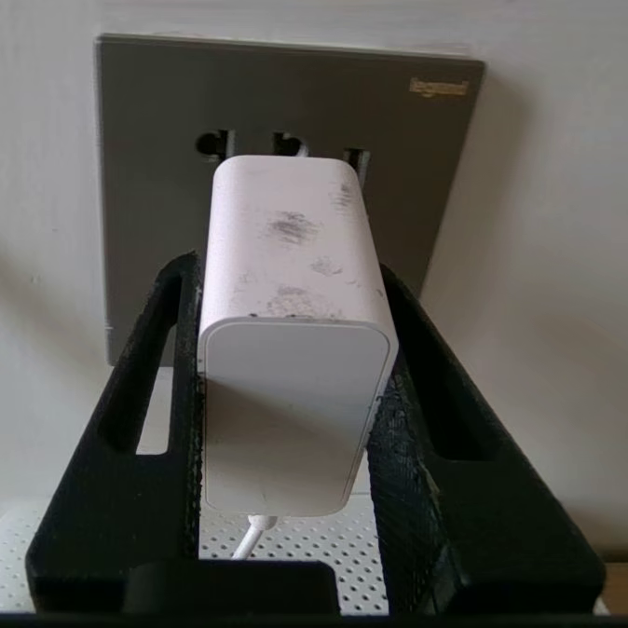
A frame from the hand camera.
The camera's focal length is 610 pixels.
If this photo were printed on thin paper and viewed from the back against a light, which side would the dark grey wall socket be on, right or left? right
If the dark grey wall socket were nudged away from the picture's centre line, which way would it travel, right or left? left
